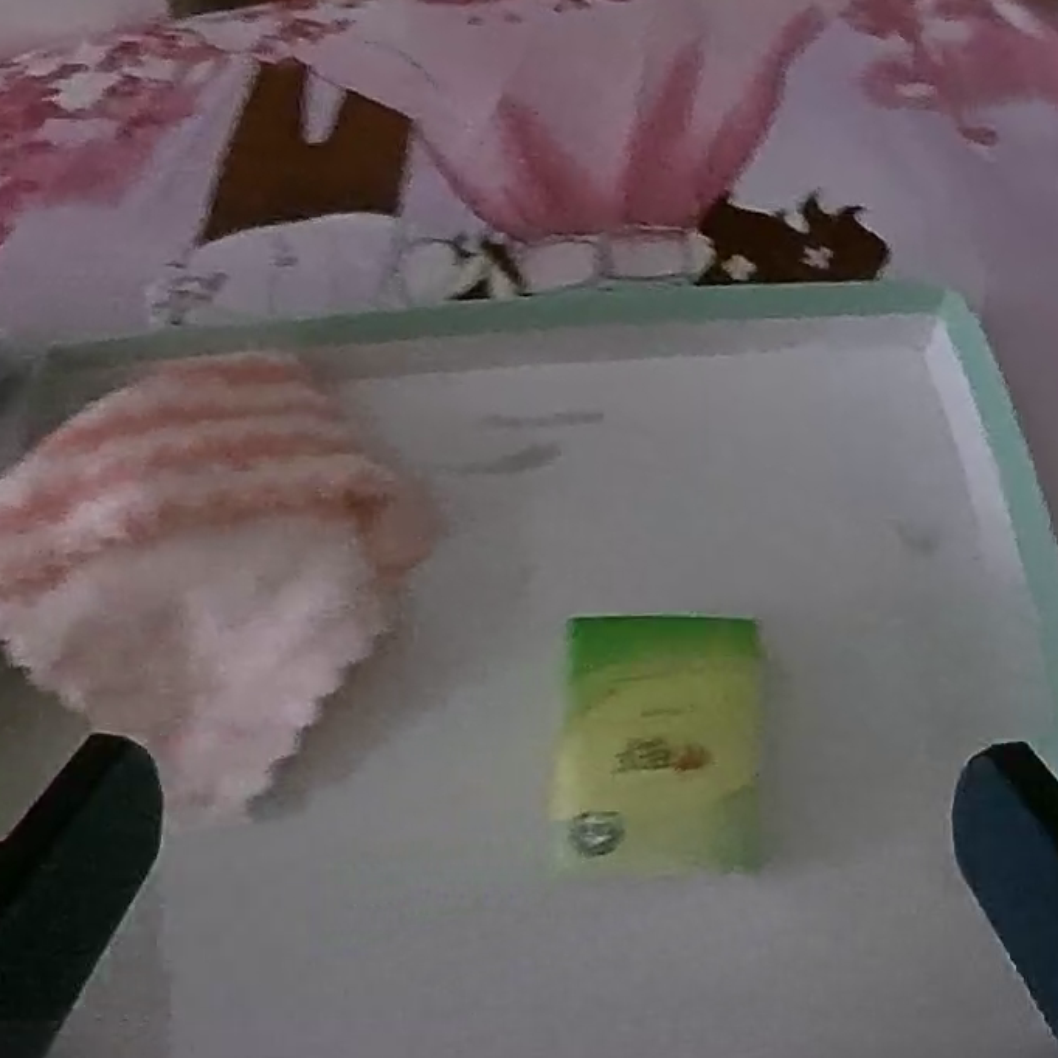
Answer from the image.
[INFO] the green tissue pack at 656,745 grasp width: 4.7 centimeters
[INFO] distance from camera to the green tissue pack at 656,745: 21.3 centimeters
